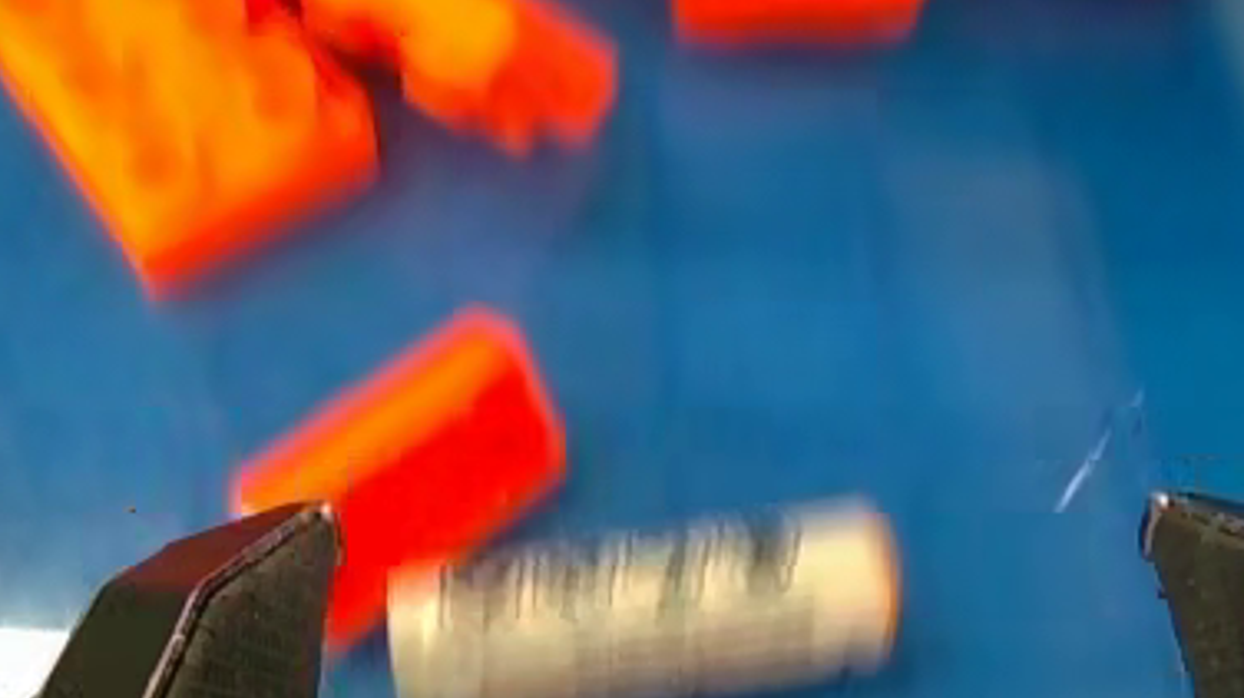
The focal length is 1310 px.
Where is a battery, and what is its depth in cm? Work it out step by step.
Position in the image: (646, 616)
Opposite edges: (392, 659), (902, 579)
Apparent span = sqrt((902 - 392)^2 + (659 - 579)^2) = 516 px
Real span: about 5.2 cm
Depth = focal length * real span / apparent span = 1310 * 5.2 / 516 = 13.2 cm
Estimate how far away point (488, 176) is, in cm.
16.3
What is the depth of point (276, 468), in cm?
13.4
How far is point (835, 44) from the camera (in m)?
0.177
